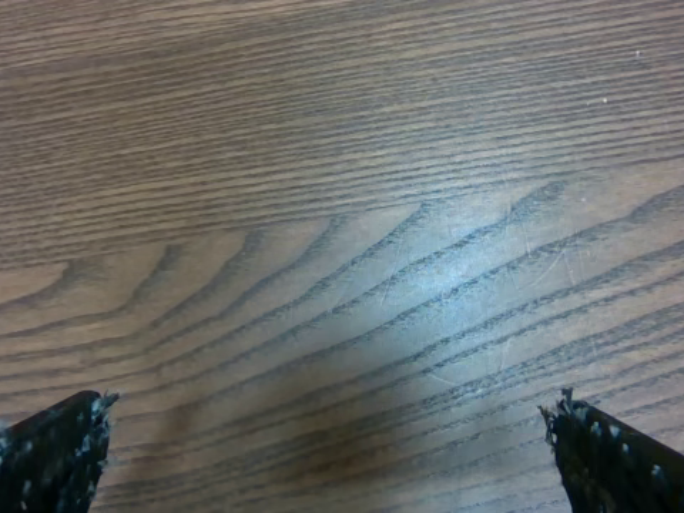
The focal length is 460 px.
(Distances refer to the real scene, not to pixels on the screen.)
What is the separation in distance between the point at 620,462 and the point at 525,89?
0.462ft

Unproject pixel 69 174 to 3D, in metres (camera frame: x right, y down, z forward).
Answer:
(-0.108, -0.032, 0.181)

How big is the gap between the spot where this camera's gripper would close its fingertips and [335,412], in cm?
6.1

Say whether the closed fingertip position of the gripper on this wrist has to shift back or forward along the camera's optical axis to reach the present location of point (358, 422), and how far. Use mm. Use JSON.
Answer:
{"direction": "forward", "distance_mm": 57}

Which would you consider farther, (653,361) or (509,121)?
(509,121)

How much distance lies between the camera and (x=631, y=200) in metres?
0.162

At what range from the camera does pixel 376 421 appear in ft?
0.497

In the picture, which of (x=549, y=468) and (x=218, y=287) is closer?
(x=549, y=468)

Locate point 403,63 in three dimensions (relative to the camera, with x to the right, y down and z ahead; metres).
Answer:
(0.024, -0.076, 0.181)

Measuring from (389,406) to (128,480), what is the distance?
0.298 feet

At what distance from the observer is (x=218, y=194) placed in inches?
6.87

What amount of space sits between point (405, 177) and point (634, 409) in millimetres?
107

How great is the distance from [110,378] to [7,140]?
0.359 ft

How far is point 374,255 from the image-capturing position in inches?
6.48

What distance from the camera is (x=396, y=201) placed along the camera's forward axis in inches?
6.63

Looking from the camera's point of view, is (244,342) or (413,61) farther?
(413,61)

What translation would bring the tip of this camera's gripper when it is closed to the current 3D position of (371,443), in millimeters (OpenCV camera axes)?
(11, 27, 55)

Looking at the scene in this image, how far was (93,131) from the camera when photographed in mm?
185

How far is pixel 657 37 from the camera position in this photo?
176 mm

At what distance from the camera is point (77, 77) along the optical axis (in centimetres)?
19.2

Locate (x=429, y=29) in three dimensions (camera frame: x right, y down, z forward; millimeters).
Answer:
(35, -91, 184)

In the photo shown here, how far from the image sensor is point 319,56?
0.607 ft

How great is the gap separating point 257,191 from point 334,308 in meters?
0.053

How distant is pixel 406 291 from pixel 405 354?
0.021m

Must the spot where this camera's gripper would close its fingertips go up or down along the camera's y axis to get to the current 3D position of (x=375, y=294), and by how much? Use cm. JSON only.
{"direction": "up", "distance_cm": 2.1}
